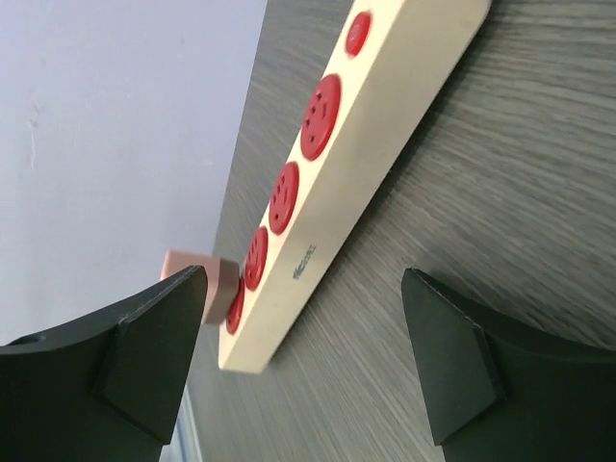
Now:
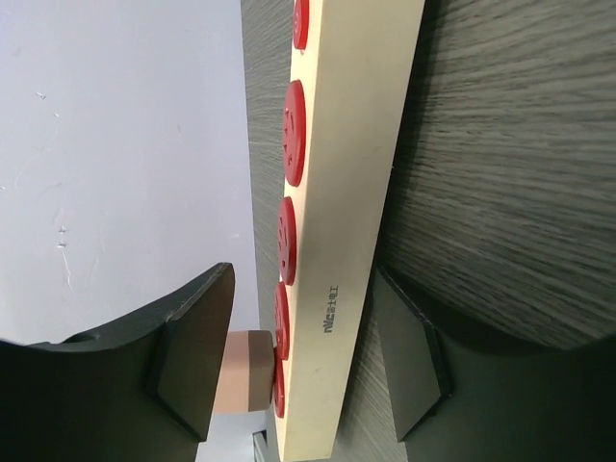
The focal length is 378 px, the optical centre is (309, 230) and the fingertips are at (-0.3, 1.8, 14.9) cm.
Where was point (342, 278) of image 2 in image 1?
[321, 241]
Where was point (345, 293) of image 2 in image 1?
[319, 253]
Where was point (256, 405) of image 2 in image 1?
[212, 319]
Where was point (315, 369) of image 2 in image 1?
[274, 304]
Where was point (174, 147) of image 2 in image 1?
[172, 58]
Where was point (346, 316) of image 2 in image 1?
[313, 270]
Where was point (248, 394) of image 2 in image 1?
[209, 309]
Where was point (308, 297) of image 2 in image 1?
[289, 251]
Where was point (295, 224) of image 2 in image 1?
[297, 189]
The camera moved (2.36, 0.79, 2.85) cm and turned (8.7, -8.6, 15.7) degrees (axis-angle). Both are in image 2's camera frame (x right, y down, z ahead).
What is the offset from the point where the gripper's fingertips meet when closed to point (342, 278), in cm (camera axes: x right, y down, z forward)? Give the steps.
In image 1: (321, 241)
Lens distortion: small
With the camera's turn undone = (321, 241) rotated by (-8.7, 8.6, -15.7) degrees = (389, 287)
Parallax in x = 389 − 342 = 47 px
Pixels from centre = 389 − 309 = 80 px
Depth = (focal length × move right − pixels from centre × move ahead) ÷ parallax = (378 × 2.36 − 80 × 2.85) ÷ 47 = (892.08 − 228) ÷ 47 = 664.08 ÷ 47 = 14.1 cm
Right of the camera = (x − centre x) × depth ÷ focal length = (342 − 309) × 14.1 ÷ 378 = 1.2 cm
Down from the camera = (y − centre y) × depth ÷ focal length = (278 − 230) × 14.1 ÷ 378 = 1.8 cm
Offset = (right, down, depth) − fingertips = (1.2, 1.8, 14.1) − (-0.3, 1.8, 14.9) = (1.5, 0.0, -0.8) cm
Is that point where the fingertips would close? yes
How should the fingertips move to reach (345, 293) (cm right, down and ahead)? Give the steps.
In image 1: (319, 253)
Lens distortion: small
With the camera's turn undone = (319, 253) rotated by (-8.7, 8.6, -15.7) degrees = (391, 300)
Parallax in x = 391 − 345 = 46 px
Pixels from centre = 391 − 309 = 82 px
Depth = (focal length × move right − pixels from centre × move ahead) ÷ parallax = (378 × 2.36 − 82 × 2.85) ÷ 46 = (892.08 − 233.7) ÷ 46 = 658.38 ÷ 46 = 14.3 cm
Right of the camera = (x − centre x) × depth ÷ focal length = (345 − 309) × 14.3 ÷ 378 = 1.4 cm
Down from the camera = (y − centre y) × depth ÷ focal length = (293 − 230) × 14.3 ÷ 378 = 2.4 cm
Offset = (right, down, depth) − fingertips = (1.4, 2.4, 14.3) − (-0.3, 1.8, 14.9) = (1.7, 0.6, -0.6) cm
Is that point where the fingertips would close? yes
